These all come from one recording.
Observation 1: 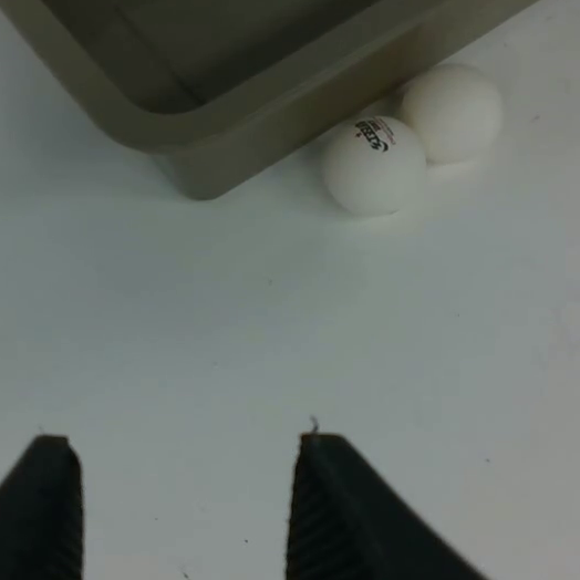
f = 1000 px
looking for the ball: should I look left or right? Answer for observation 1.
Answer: Right.
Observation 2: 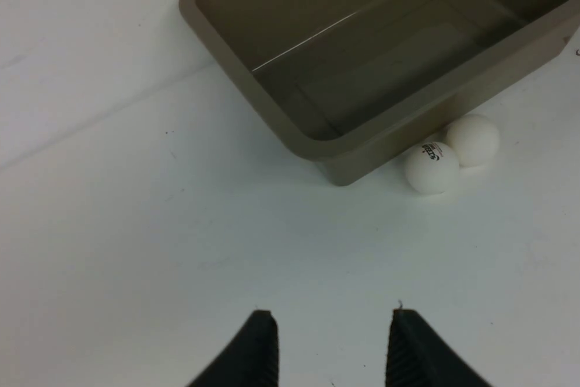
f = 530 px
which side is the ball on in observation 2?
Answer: Right.
